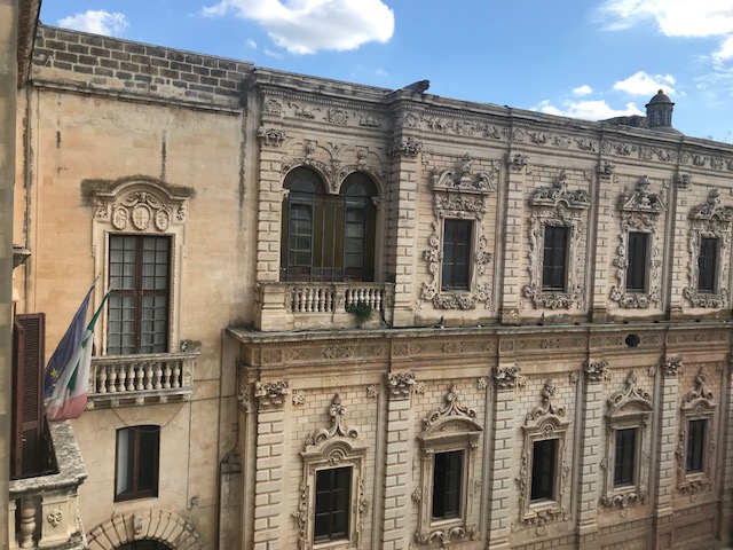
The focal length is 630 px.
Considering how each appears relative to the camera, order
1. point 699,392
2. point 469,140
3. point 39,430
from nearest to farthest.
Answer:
point 39,430, point 469,140, point 699,392

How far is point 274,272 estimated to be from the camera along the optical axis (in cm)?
1499

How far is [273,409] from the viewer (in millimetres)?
14539

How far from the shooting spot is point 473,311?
1722cm

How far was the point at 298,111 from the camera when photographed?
591 inches

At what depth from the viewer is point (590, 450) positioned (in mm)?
18828

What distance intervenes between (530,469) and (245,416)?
28.3ft

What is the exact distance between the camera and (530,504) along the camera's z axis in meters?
18.2

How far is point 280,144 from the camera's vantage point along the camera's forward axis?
1479 centimetres

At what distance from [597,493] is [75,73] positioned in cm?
1793

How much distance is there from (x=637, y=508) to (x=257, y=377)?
43.9 ft

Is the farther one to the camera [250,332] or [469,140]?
[469,140]

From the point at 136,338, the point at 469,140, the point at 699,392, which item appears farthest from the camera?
the point at 699,392

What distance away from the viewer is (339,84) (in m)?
15.4

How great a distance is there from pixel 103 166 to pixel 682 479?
19.8 metres

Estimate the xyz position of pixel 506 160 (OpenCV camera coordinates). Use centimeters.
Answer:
(389, -316, 1741)

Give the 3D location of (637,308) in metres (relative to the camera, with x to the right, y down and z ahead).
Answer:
(8.50, 1.06, 19.70)

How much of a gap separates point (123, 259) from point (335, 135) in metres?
5.80

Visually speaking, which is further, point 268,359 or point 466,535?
point 466,535

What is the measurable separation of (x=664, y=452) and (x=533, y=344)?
658cm

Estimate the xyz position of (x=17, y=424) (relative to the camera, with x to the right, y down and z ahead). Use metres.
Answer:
(-4.66, 2.00, 8.39)

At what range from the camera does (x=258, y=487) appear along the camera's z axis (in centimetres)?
1448

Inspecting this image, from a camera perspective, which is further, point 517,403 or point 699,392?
point 699,392
